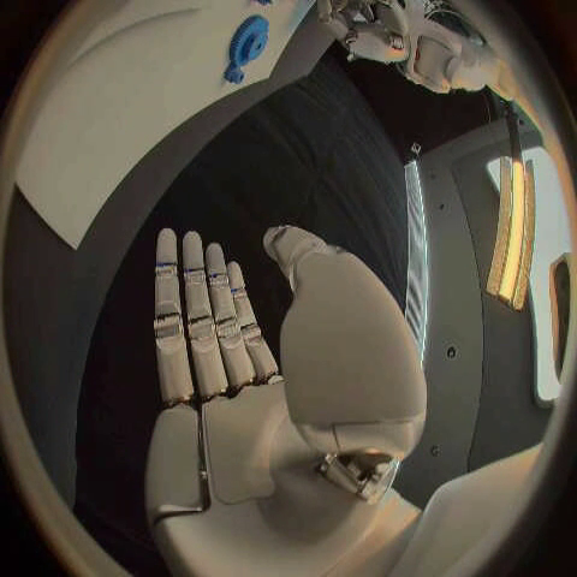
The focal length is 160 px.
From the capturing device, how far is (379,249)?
1206mm

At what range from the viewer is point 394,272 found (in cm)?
136.8
